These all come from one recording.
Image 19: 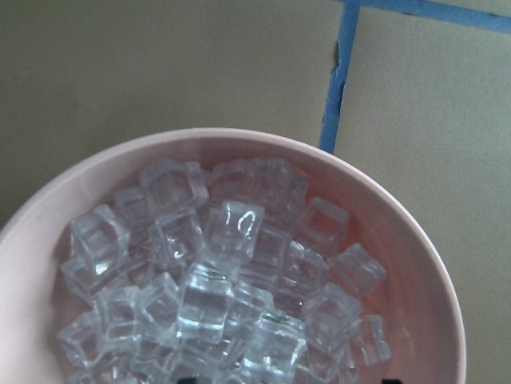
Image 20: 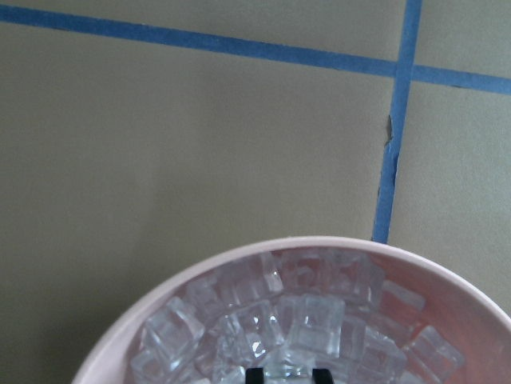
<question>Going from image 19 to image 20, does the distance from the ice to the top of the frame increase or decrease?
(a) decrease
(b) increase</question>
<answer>(b) increase</answer>
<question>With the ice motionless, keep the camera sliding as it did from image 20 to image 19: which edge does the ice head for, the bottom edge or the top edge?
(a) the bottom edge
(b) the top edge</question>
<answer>(b) the top edge</answer>
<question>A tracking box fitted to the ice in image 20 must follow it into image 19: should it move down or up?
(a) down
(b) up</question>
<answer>(b) up</answer>
